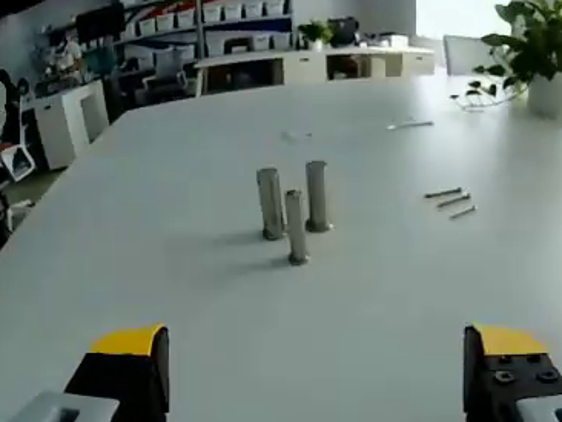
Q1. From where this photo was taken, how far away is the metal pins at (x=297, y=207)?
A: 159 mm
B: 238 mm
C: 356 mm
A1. B: 238 mm

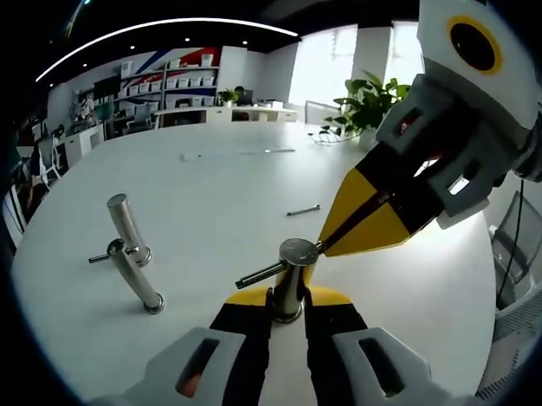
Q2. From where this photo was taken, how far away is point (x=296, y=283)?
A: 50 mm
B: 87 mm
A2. B: 87 mm

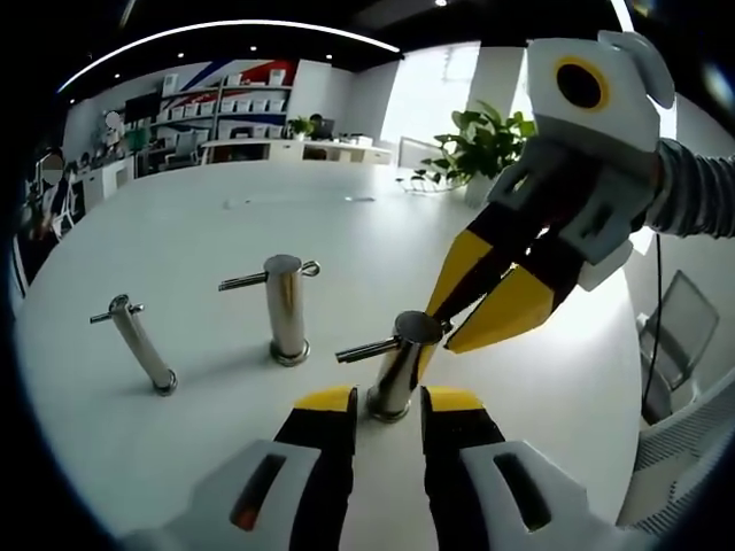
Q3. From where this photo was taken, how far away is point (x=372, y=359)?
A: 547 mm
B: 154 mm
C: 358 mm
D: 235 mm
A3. B: 154 mm

